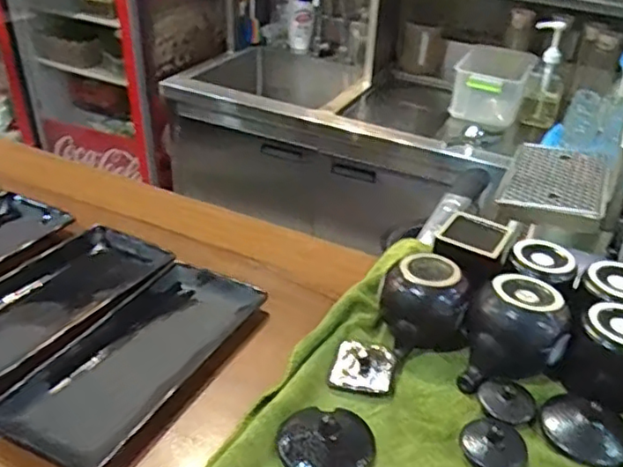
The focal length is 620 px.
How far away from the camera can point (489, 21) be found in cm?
226.5

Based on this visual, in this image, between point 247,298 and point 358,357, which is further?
point 247,298

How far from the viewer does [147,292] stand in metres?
0.530

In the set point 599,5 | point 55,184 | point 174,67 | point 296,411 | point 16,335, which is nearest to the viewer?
point 296,411

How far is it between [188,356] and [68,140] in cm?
233.9

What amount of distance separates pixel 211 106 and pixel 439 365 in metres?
1.736

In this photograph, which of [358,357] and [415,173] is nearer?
[358,357]

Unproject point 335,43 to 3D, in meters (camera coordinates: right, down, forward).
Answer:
(0.093, -0.725, 2.400)

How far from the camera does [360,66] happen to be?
2140 millimetres

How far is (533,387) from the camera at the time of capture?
45.5 centimetres

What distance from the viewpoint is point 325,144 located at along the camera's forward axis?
188.8 cm

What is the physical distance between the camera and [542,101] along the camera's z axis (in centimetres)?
182.6

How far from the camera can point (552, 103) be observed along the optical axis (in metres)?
1.822

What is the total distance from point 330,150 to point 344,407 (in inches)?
57.77

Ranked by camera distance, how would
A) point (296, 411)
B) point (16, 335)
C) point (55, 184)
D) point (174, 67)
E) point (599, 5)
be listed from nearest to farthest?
point (296, 411) → point (16, 335) → point (55, 184) → point (599, 5) → point (174, 67)

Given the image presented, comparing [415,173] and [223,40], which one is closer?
[415,173]

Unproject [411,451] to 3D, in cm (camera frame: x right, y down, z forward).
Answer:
(6.7, 14.5, 40.3)

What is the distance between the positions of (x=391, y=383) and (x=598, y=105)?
1.452m

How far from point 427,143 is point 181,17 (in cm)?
114.1

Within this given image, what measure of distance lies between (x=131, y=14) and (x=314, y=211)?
0.961 m

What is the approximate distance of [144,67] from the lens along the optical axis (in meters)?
2.252

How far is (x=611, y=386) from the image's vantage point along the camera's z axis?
1.429ft

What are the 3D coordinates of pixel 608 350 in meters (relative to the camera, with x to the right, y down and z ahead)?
(0.218, 0.086, 0.441)
